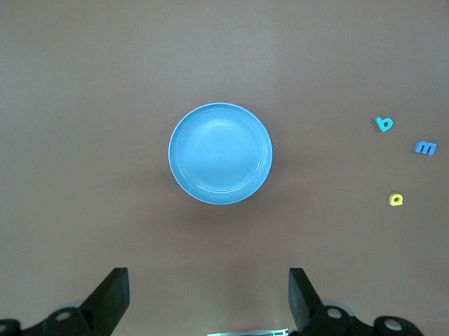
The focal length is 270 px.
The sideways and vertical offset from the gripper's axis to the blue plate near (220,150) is 0.002 meters to the left and 0.069 meters up.
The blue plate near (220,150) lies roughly 0.384 meters from the fingertips.
